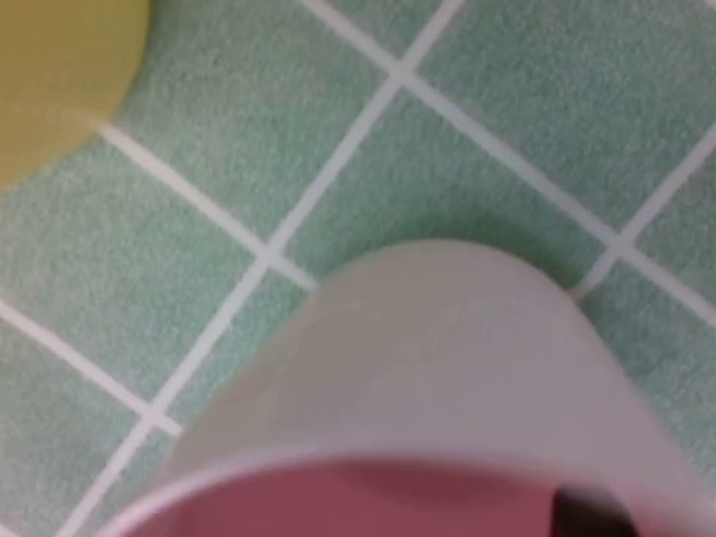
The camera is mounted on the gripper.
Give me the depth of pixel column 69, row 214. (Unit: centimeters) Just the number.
18.3

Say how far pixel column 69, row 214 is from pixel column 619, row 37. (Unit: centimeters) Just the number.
11.5

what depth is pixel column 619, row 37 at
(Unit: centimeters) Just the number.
17.2

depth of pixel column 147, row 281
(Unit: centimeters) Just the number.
18.5

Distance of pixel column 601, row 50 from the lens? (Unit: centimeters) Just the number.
17.3

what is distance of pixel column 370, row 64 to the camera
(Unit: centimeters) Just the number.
17.5

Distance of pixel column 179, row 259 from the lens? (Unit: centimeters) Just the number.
18.3

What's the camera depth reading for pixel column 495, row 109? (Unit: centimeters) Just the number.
17.6

